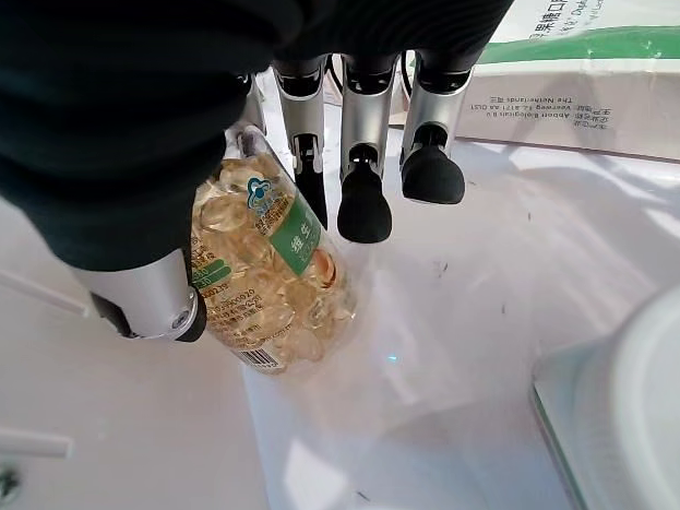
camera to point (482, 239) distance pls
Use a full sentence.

The distance between the lens and point (482, 239) is 5 inches.

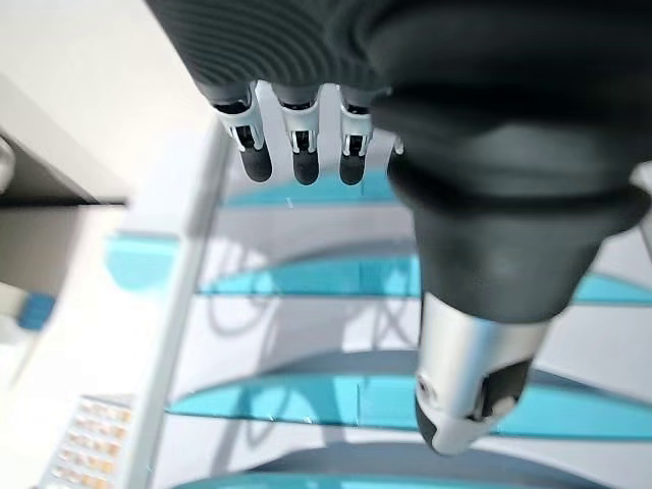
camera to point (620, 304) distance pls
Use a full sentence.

The distance between the lens and point (620, 304) is 9 inches.

